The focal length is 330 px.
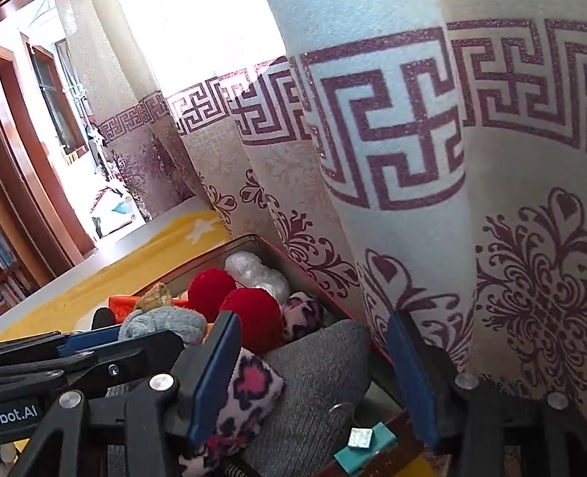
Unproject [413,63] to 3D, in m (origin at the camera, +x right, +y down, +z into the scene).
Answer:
(0.029, -0.043, 0.069)

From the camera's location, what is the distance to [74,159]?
125.69 inches

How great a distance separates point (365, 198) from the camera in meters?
0.098

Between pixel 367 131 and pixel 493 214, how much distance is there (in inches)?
4.32

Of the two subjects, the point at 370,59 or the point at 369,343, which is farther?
the point at 369,343

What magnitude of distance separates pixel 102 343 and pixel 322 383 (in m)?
0.126

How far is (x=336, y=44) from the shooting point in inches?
2.81

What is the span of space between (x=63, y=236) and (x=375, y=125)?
218.1cm

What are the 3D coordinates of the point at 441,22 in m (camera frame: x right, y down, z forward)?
(0.038, -0.057, 0.067)

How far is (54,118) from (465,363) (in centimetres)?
470.4

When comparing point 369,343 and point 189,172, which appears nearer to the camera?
point 369,343

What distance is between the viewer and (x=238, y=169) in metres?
0.380

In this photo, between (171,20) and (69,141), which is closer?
(171,20)

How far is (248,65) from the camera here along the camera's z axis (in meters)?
0.167

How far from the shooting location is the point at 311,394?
0.147 metres

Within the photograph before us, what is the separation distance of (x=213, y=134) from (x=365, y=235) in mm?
292

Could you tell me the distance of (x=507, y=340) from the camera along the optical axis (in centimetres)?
18.6

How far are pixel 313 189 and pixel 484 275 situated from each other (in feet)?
0.388

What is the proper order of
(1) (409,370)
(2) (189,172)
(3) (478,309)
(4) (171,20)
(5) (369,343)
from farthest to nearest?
(2) (189,172), (4) (171,20), (3) (478,309), (5) (369,343), (1) (409,370)

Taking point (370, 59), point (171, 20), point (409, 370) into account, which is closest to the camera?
point (370, 59)

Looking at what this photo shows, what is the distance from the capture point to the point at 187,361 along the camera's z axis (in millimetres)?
92

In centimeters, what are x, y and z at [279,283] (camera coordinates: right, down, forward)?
(-1.2, 4.0, 29.1)

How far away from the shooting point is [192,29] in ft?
0.959
